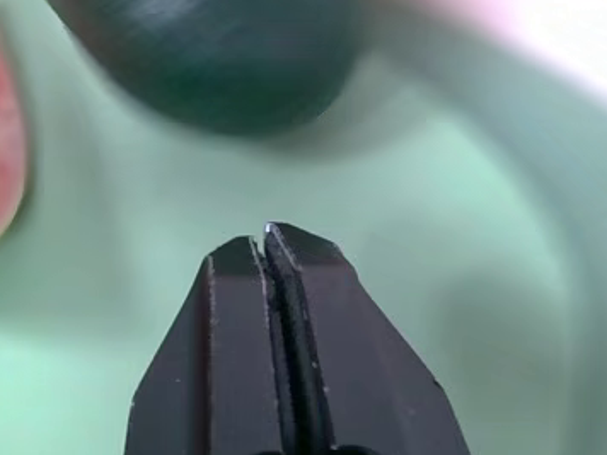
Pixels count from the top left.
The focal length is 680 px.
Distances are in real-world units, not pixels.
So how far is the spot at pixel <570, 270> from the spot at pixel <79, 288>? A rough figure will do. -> About 0.11 m.
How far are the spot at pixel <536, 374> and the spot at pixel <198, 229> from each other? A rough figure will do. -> I get 0.07 m.
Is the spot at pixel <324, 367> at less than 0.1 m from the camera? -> Yep.
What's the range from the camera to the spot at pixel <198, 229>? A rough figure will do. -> Estimated at 0.15 m.
